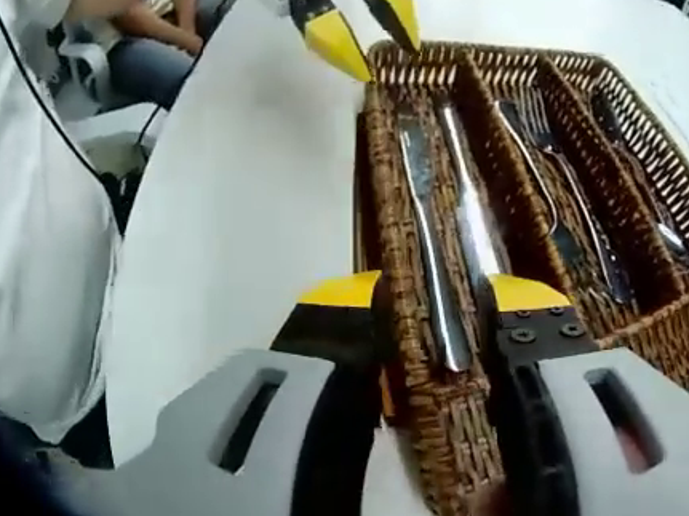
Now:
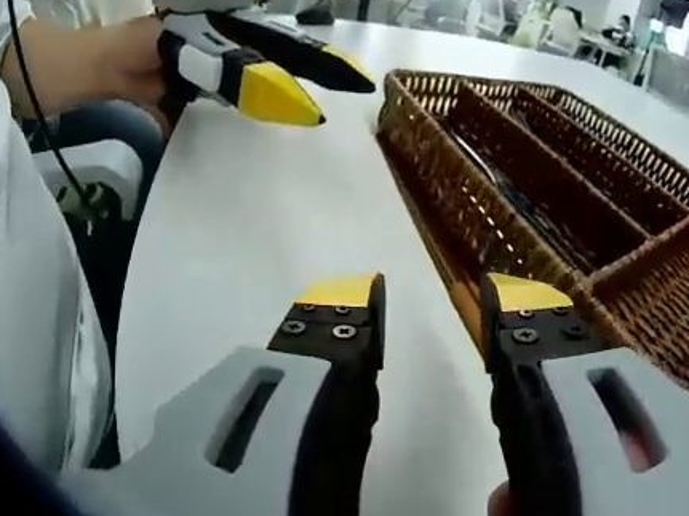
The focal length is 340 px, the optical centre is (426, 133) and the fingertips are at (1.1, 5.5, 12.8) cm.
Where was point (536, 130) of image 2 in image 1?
[552, 120]
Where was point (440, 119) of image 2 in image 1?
[439, 95]
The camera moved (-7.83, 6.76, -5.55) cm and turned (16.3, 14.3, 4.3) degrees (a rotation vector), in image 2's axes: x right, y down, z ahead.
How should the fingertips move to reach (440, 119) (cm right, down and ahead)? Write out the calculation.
Same point in image 1: (439, 95)
Lens distortion: small
With the camera's turn undone = (439, 95) rotated by (-16.3, -14.3, -4.3) degrees = (353, 196)
Shift in x = 353 - 440 = -87 px
Pixels from centre = 353 - 426 = -73 px
Depth = (focal length * move right - pixels from centre * move ahead) / shift = (340 * (-7.83) - (-73) * (-5.55)) / (-87) = (-2662.2 - 405.15) / (-87) = -3067.35 / (-87) = 35.3 cm
Right of the camera = (x - centre x) * depth / focal length = (440 - 426) * 35.3 / 340 = 1.5 cm
Down from the camera = (y - centre y) * depth / focal length = (119 - 133) * 35.3 / 340 = -1.5 cm
Offset = (right, down, depth) - fingertips = (1.5, -1.5, 35.3) - (1.1, 5.5, 12.8) = (0.4, -7.0, 22.5) cm
Between the fingers? no
